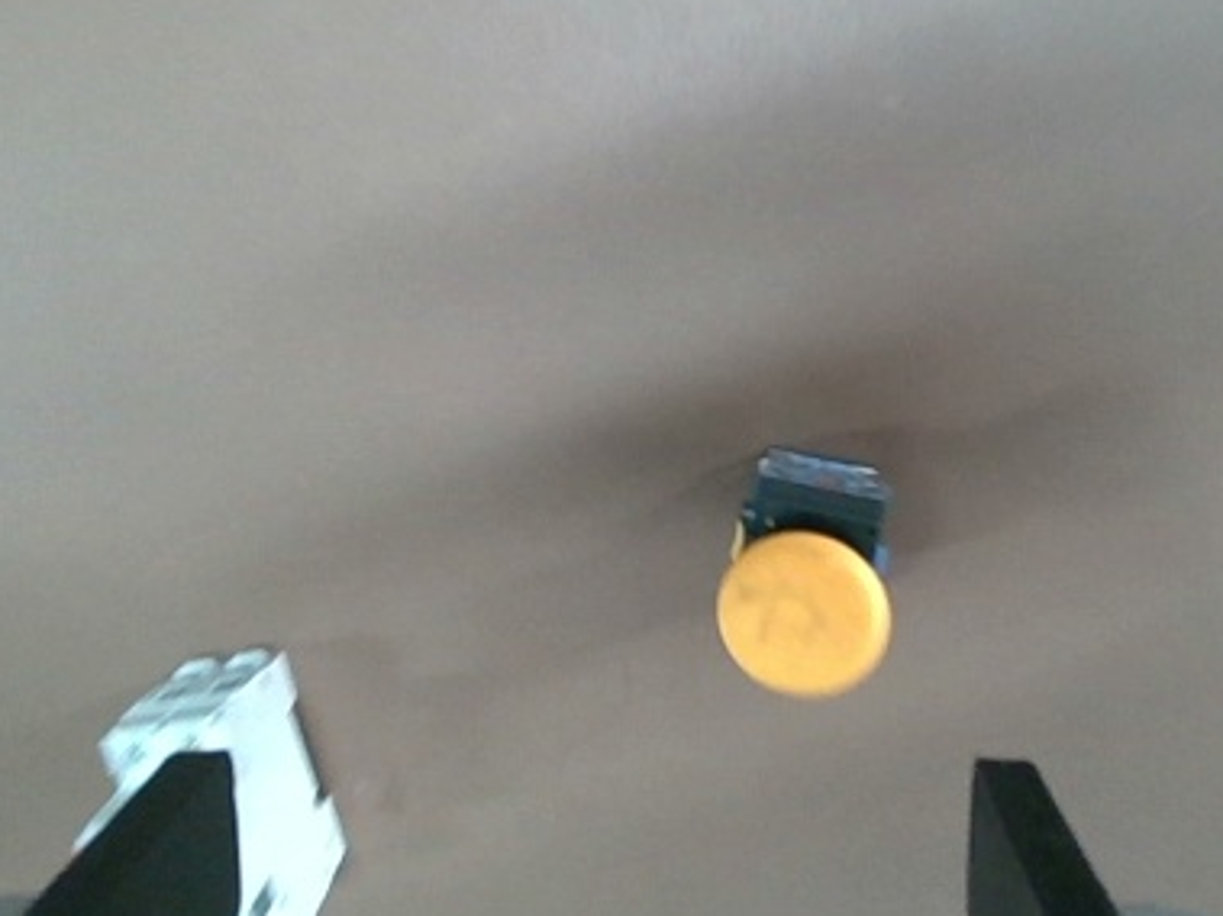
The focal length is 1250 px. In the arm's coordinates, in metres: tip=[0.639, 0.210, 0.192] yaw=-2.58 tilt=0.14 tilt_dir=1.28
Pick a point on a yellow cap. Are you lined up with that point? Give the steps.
Yellow cap: at (801, 598)
Where the gripper would land: (724, 405)
Error right in the picture ≈ 0.024 m
Error up in the picture ≈ -0.024 m
Picture right, in the arm's axes = (cos(yaw), sin(yaw)) = (cos(-2.58), sin(-2.58)) = (-0.846, -0.533)
Picture up, in the arm's axes = (-sin(yaw), cos(yaw)) = (0.533, -0.846)
Move = error right · picture right + error up · picture up = 0.024 · (-0.846, -0.533) + (-0.024) · (0.533, -0.846) = (-0.033, 0.008) m
Target = tip + move = (0.639, 0.210) + (-0.033, 0.008) = (0.606, 0.218) m
Distance to move = √((-0.033)² + 0.008²) = 0.034 m
Lined up (within 0.02 m)? 0.034 ≥ 0.02, so no
